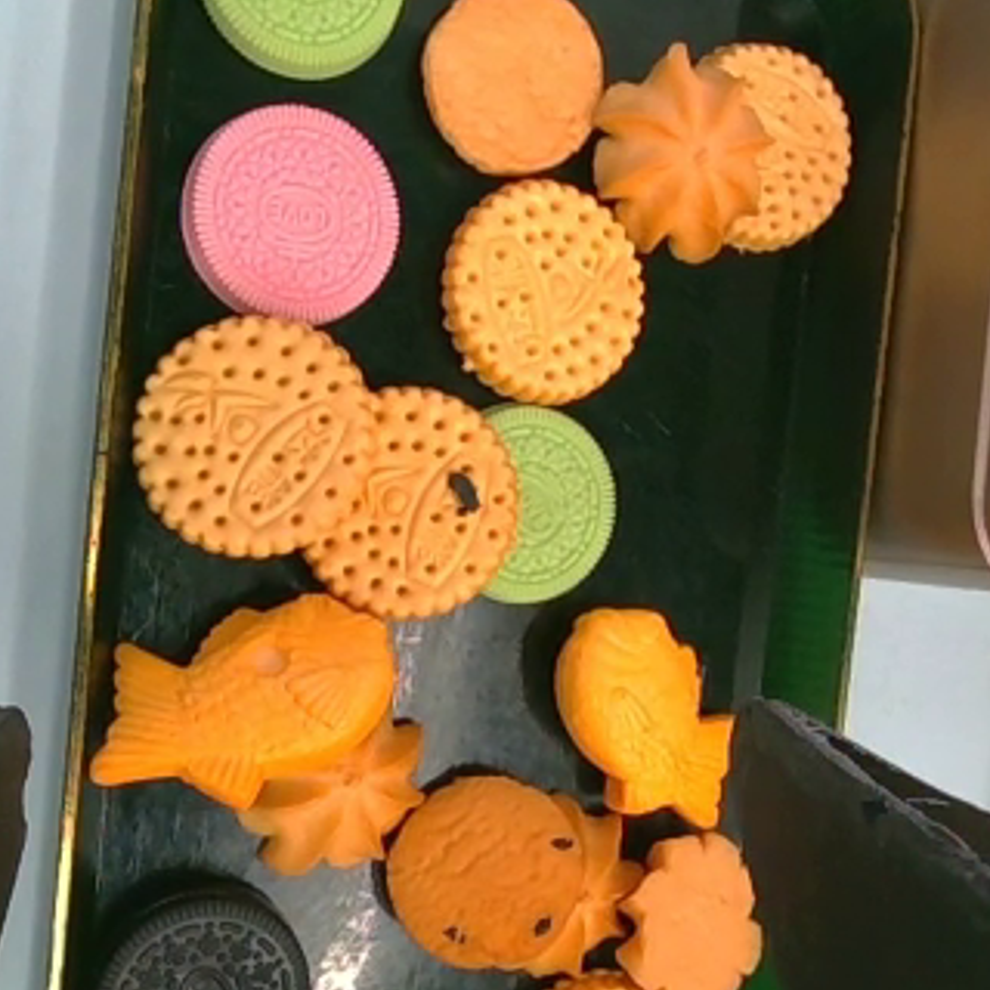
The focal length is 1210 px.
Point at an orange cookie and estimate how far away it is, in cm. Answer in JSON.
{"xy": [542, 270], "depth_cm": 26.4}
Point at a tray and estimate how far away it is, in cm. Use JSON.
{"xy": [734, 422], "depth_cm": 29.8}
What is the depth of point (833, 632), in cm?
29.2
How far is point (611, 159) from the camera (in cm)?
26.7
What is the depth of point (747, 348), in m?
0.298
